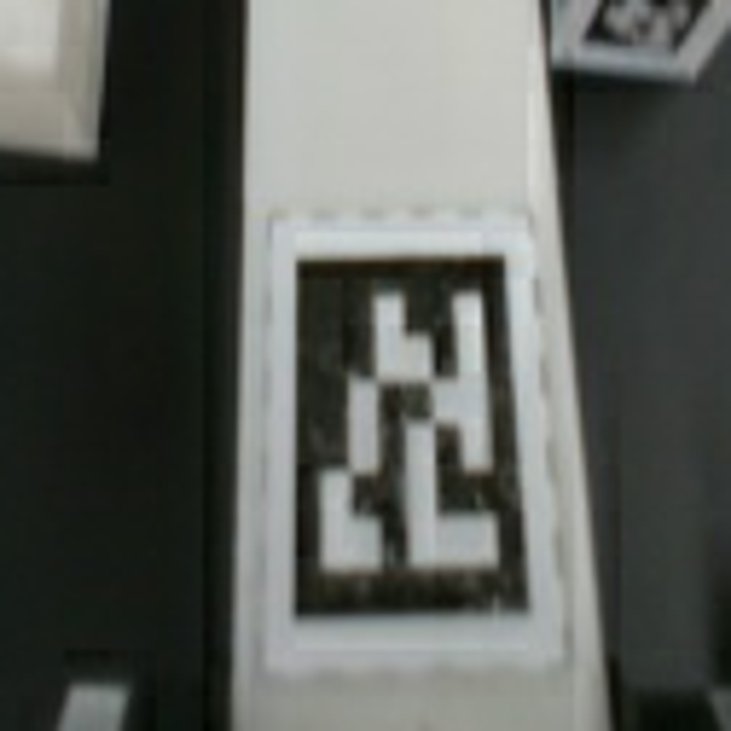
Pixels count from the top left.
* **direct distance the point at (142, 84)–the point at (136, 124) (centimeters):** 0.5
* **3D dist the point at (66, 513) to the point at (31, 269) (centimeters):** 2.9
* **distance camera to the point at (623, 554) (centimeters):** 18.2
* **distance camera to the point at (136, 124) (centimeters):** 18.7
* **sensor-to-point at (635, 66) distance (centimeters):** 19.0
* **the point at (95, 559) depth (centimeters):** 17.7
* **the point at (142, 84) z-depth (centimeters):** 18.8
